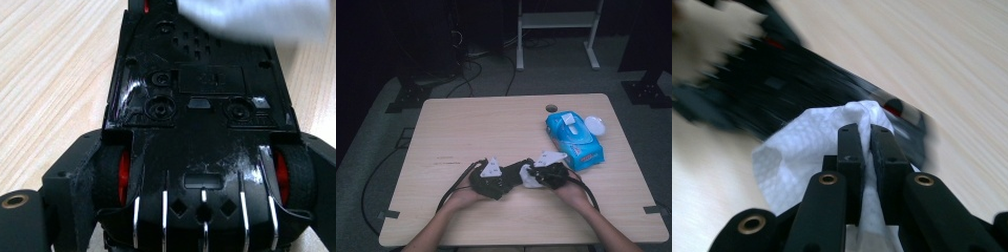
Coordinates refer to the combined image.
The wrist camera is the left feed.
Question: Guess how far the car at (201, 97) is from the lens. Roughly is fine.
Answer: ~8 centimeters.

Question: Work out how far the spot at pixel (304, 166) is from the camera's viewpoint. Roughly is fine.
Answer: ~7 centimeters.

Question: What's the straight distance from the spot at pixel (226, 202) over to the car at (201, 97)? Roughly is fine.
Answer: ~3 centimeters.

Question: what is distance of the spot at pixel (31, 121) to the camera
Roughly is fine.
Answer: ~14 centimeters.

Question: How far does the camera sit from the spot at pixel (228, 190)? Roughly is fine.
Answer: ~7 centimeters.

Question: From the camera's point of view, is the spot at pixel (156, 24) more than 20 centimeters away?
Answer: No.

